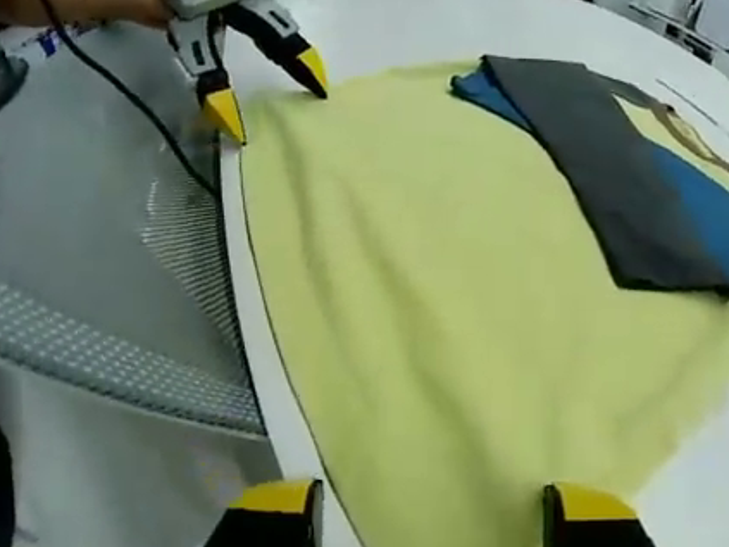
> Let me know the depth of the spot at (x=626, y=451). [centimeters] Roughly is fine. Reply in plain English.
Somewhere near 10 cm.
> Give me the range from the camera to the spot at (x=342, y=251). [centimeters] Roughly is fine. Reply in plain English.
Looks like 18 cm.
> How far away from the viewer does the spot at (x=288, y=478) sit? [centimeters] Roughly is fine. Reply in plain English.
Roughly 12 cm from the viewpoint.
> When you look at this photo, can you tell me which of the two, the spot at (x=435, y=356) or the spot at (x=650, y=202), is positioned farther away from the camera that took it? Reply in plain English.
The spot at (x=650, y=202) is more distant.
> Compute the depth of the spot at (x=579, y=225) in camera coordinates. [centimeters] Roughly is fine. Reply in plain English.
The spot at (x=579, y=225) sits about 18 cm away.
